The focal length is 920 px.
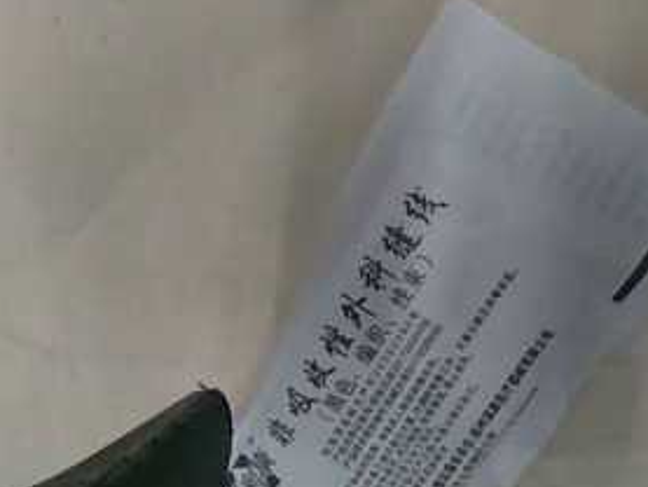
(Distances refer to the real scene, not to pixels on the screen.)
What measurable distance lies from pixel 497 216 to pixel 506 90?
0.92 inches

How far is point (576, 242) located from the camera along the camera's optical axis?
0.533ft

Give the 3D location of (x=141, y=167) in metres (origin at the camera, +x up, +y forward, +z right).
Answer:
(0.014, 0.176, -0.033)

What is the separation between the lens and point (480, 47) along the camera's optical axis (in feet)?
0.503

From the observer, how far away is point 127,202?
0.180m

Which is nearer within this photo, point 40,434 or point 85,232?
point 85,232

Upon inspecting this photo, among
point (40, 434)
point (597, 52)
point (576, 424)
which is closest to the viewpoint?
point (597, 52)

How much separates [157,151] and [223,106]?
1.6cm

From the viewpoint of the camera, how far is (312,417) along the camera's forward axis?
190 mm

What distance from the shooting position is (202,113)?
6.67 inches

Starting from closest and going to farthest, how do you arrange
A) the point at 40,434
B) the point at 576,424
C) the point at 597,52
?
the point at 597,52 < the point at 576,424 < the point at 40,434

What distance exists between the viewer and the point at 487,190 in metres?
0.163

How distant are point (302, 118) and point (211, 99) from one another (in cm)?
1.6

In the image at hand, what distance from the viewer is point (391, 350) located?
0.589 feet

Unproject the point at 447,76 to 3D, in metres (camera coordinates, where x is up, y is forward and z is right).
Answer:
(0.029, 0.156, 0.021)

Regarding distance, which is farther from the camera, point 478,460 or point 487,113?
point 478,460

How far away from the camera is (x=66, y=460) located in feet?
0.682

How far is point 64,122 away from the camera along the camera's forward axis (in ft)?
0.579

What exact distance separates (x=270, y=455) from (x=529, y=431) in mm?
55

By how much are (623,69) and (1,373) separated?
0.457 ft

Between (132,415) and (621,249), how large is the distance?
10.6cm

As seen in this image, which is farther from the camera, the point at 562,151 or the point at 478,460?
the point at 478,460

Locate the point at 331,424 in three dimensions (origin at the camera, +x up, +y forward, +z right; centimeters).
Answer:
(-3.7, 19.0, 0.2)
